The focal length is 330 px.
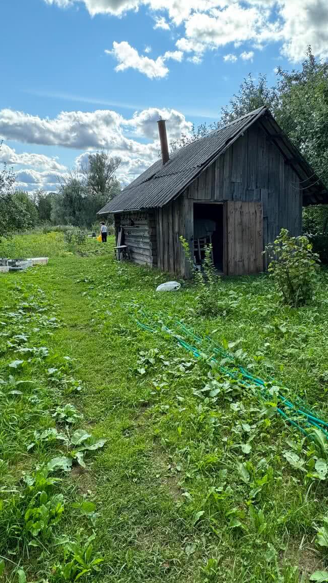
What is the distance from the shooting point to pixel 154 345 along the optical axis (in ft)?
16.8

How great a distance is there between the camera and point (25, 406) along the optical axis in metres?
3.55

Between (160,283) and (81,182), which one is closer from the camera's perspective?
(160,283)

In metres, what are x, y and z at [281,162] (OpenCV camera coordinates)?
(3.99, -4.45, 11.11)

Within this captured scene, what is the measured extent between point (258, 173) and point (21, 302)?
8.35 metres

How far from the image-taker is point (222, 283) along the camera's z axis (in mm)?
9504

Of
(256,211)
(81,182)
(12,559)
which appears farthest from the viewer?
(81,182)

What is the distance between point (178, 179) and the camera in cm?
1018

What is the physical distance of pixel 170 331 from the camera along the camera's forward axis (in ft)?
18.1

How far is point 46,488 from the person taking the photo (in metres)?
2.54

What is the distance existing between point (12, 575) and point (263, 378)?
289 cm

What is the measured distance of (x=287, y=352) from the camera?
4426 mm

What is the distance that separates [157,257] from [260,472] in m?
9.79

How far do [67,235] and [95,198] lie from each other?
15.6 m

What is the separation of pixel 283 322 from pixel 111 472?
12.1 ft

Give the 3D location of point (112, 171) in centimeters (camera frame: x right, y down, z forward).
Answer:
(-669, -1568, 4148)

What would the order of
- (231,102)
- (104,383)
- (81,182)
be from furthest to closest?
(81,182) > (231,102) > (104,383)

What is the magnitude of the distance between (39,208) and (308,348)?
4907 centimetres

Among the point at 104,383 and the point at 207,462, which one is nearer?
the point at 207,462

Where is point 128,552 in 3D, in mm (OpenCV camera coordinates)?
(-231, 1656, 2174)

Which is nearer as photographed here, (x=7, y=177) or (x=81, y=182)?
(x=7, y=177)

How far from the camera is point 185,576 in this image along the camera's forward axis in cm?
206

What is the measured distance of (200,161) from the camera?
9690 millimetres
